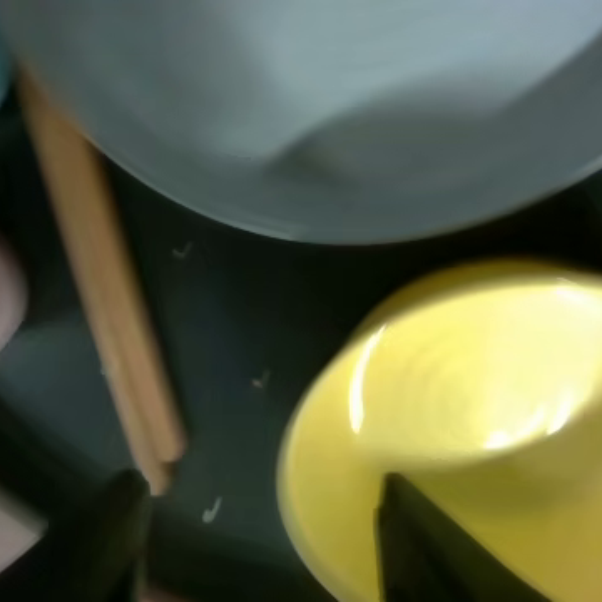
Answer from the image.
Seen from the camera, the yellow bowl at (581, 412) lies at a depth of 6.7 in.
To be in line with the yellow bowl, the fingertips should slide 4.0 in right.
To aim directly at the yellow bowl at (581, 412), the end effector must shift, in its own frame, down.
